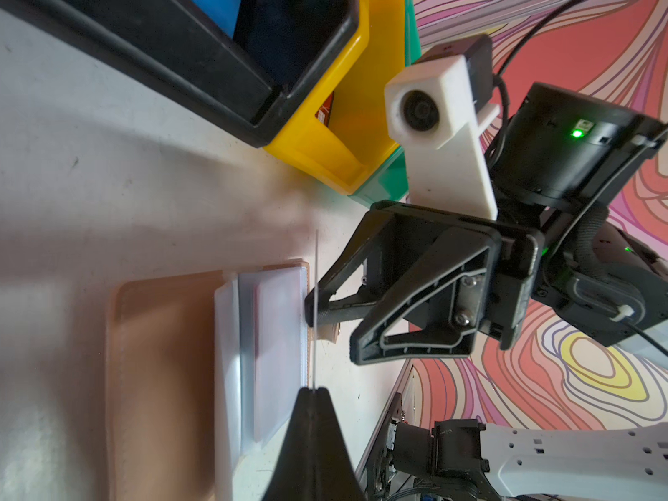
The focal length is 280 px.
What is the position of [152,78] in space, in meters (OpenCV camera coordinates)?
(-0.058, -0.051, 0.084)

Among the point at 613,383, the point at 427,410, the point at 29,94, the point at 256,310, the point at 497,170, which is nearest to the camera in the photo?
the point at 29,94

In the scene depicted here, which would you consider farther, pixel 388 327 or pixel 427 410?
pixel 427 410

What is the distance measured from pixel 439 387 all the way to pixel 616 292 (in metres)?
0.629

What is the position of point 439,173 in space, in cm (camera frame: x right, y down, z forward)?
(5.9, -4.1, 16.5)

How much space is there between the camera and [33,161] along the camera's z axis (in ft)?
0.250

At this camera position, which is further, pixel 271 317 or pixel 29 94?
pixel 271 317

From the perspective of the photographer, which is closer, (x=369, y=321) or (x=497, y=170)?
(x=369, y=321)

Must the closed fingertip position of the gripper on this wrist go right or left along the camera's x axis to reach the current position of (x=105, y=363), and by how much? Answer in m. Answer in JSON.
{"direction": "left", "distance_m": 0.074}

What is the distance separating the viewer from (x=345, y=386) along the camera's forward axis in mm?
317

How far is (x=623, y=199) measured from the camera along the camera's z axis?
1.969ft

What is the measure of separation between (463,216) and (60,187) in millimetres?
183

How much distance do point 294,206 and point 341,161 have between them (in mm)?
49

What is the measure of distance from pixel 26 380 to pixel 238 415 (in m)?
0.097

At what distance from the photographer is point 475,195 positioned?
16.0cm

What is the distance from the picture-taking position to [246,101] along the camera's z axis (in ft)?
0.375

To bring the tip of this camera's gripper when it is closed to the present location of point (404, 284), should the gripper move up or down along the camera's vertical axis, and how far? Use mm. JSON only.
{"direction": "up", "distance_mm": 35}

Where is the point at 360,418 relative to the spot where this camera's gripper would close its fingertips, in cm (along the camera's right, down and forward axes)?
(4.0, 15.0, 26.9)

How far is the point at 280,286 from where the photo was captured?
0.181 metres

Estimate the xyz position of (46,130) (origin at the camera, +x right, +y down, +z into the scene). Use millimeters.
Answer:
(-89, -35, 79)

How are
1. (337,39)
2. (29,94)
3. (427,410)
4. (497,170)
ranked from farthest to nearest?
(427,410) → (497,170) → (337,39) → (29,94)

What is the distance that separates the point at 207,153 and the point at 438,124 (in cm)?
11.4

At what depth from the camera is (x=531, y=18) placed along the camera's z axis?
2.134ft

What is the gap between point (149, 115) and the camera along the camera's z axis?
11.0 centimetres

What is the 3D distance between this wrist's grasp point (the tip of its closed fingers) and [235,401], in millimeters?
74

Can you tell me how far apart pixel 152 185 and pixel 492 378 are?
0.793 meters

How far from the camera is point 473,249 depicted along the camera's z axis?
0.137 meters
